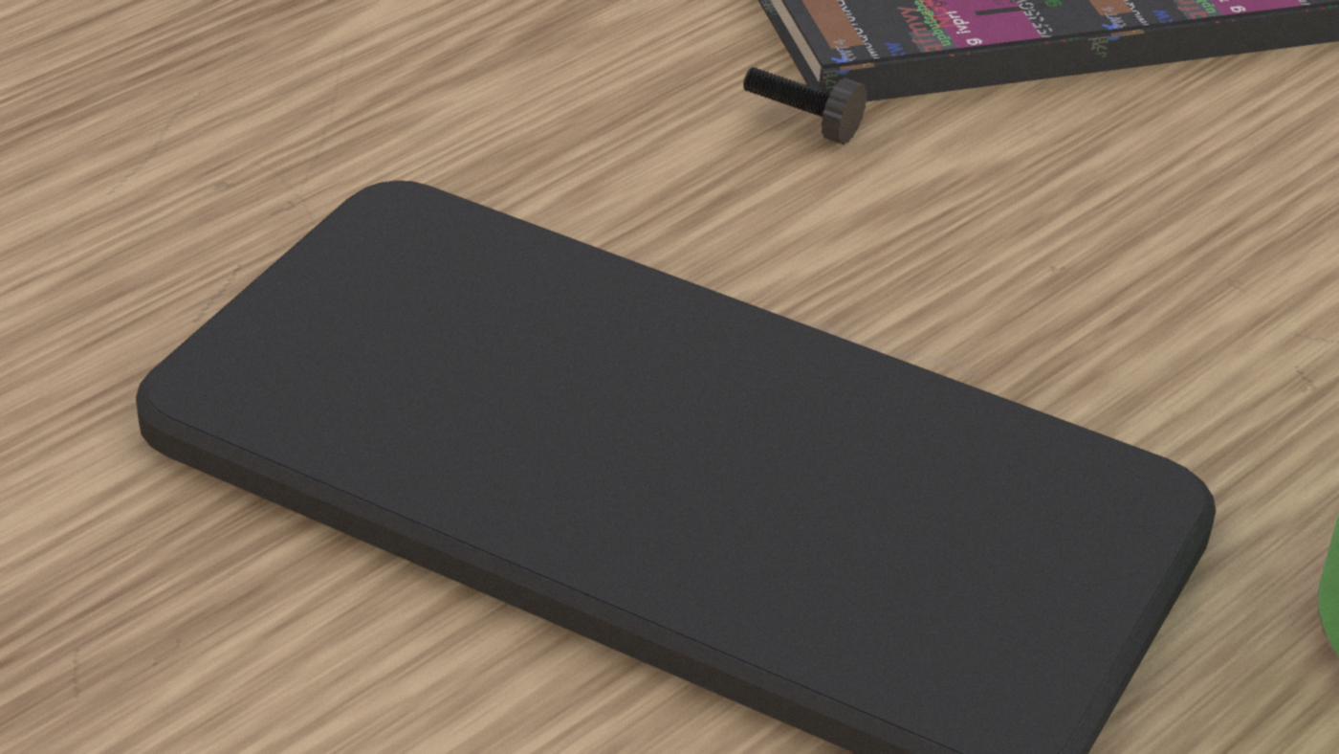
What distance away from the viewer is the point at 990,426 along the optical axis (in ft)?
1.352

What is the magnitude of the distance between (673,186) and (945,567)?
0.115 metres

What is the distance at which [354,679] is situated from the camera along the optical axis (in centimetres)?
37.5

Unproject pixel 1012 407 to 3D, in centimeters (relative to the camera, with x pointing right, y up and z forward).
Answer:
(5.5, -0.5, 41.6)

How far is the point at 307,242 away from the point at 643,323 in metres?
0.061

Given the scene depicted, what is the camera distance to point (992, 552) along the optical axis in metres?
0.389

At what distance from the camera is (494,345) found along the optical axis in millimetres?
422

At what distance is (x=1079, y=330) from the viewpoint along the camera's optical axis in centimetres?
44.5

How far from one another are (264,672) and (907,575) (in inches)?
3.77

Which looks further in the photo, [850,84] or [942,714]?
[850,84]

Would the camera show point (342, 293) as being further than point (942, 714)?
Yes

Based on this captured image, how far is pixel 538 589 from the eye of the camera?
0.381 meters

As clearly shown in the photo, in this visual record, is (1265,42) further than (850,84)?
Yes

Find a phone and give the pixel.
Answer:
(690,478)

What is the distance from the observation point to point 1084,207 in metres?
0.473

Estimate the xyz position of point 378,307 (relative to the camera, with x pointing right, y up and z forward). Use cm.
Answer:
(-4.8, 1.2, 42.9)

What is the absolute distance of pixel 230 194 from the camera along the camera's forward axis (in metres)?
0.465
